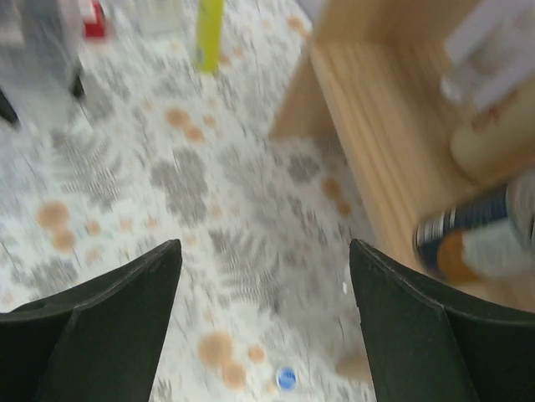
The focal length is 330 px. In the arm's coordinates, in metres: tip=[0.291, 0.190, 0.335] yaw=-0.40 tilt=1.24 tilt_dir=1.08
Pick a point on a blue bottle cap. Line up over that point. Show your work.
Blue bottle cap: pixel (287, 377)
Where the gripper would land: (207, 301)
Error right in the image ~ 0.110 m
Error up in the image ~ -0.097 m
Image right, in the arm's axes = (cos(yaw), sin(yaw)) = (cos(-0.40), sin(-0.40)) = (0.921, -0.389)
Image up, in the arm's axes = (-sin(yaw), cos(yaw)) = (0.389, 0.921)
Move = error right * image right + error up * image up = 0.110 * (0.921, -0.389) + (-0.097) * (0.389, 0.921) = (0.064, -0.132) m
Goal = tip + move = (0.291, 0.190) + (0.064, -0.132) = (0.355, 0.058) m
Length of the move = sqrt(0.064**2 + (-0.132)**2) = 0.147 m
Already lined up (within 0.02 m)? 0.147 >= 0.02, so no
